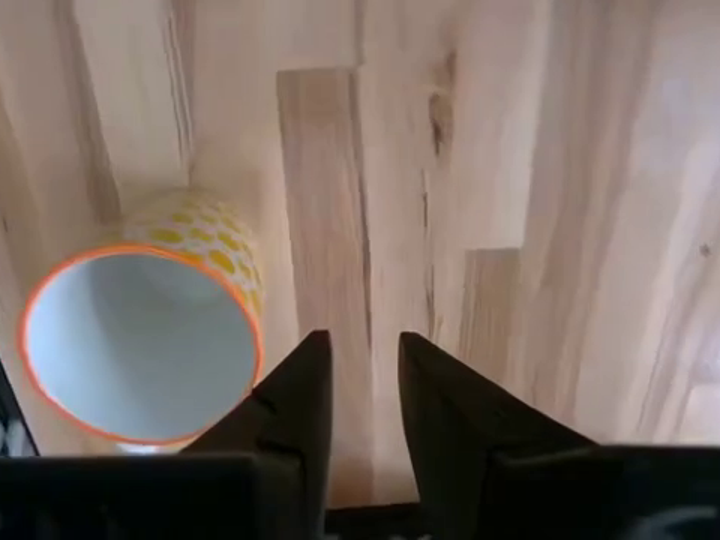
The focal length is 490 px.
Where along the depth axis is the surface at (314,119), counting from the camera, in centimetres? The depth of the surface at (314,119) is 24.2cm.
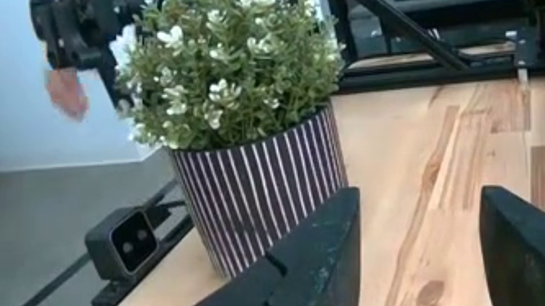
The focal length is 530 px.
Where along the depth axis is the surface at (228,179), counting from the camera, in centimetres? The depth of the surface at (228,179) is 38.6cm.
